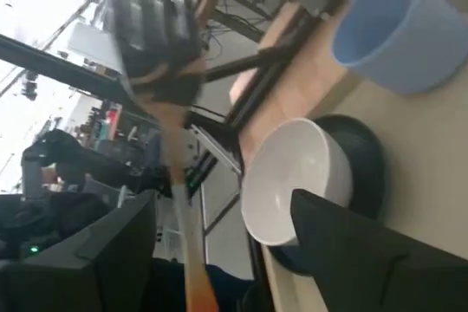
the blue mug at (x=402, y=42) distance to camera: 23 centimetres
lateral gap to the blue mug at (x=402, y=42): 15 centimetres right
